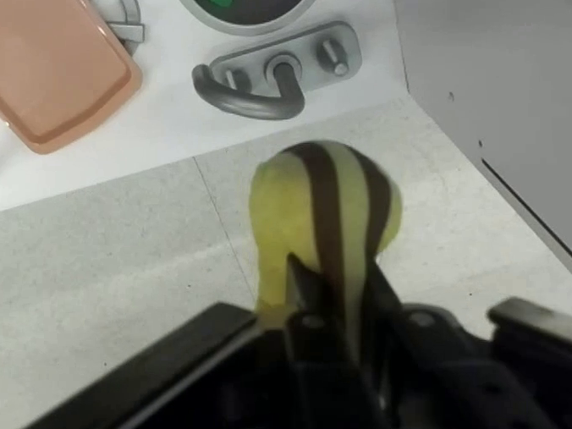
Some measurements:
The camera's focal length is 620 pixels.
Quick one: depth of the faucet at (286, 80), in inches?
23.8 in.

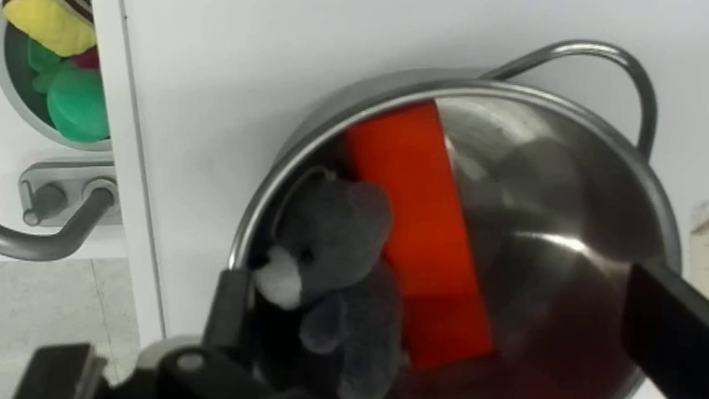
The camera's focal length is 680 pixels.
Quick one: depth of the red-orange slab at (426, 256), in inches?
8.5 in.

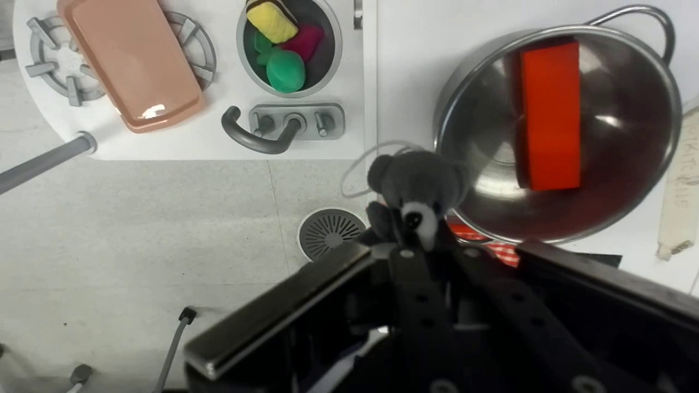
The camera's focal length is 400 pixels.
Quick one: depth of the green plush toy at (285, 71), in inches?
24.4 in.

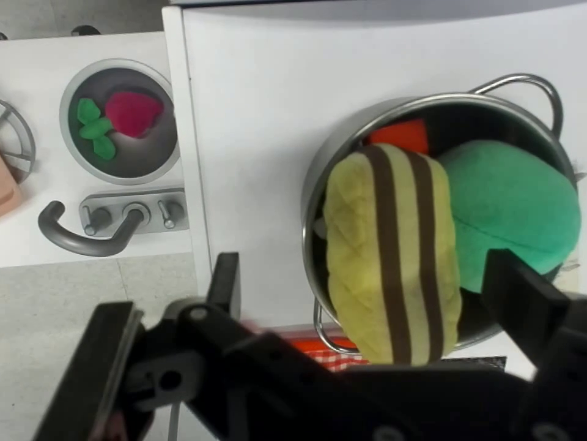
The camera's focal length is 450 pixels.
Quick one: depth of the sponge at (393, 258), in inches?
6.4 in.

